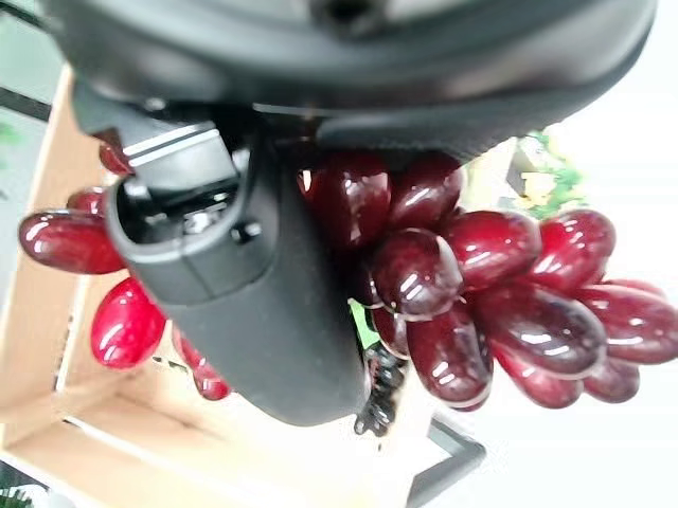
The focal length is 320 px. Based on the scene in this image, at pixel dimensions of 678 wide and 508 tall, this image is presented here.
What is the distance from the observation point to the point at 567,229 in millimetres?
91

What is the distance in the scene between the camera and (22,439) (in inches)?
11.97

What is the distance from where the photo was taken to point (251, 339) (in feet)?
0.21

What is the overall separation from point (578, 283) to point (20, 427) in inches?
17.94

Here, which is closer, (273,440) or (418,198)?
(418,198)

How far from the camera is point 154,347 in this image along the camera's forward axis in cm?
10.5

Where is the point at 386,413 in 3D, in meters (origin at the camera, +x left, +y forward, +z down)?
(-0.047, 0.292, 0.139)

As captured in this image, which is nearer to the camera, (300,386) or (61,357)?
(300,386)

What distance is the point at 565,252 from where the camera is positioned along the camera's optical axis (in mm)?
88

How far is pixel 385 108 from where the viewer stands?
4.9 centimetres

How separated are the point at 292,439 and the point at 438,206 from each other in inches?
12.93

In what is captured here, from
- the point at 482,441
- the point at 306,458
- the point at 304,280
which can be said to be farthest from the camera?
the point at 482,441

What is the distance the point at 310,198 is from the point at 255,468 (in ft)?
1.09

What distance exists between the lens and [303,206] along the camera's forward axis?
6.9 cm

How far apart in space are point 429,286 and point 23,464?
412 millimetres

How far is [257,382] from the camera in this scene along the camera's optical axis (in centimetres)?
7.3

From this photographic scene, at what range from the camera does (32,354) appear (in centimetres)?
30.9

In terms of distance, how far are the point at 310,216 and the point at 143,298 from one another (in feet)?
0.22

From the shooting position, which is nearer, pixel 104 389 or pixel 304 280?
pixel 304 280

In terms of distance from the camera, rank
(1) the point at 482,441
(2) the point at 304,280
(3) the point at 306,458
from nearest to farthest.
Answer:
(2) the point at 304,280 → (3) the point at 306,458 → (1) the point at 482,441

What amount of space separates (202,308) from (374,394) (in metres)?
0.27

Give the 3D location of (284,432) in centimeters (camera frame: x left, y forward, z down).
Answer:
(5.4, 33.6, 18.0)

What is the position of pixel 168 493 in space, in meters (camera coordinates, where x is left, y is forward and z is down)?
(0.148, 0.282, 0.206)
